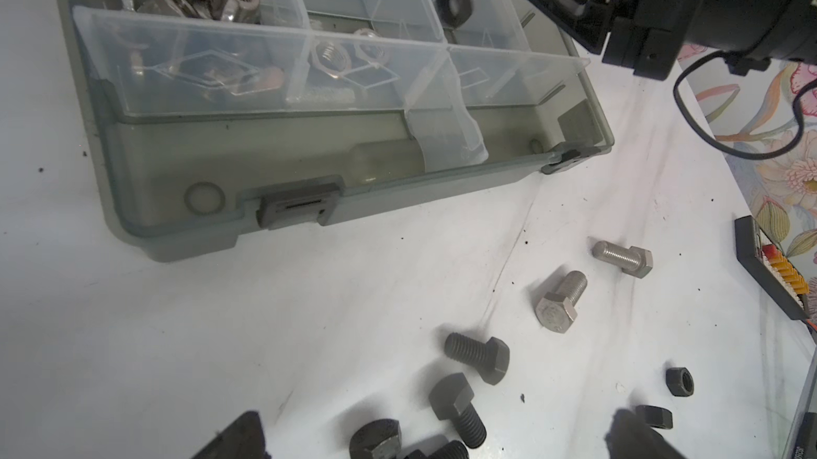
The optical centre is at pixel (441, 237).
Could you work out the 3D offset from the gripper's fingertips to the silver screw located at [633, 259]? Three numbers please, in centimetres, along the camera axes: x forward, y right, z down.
(20.5, 16.7, -2.9)
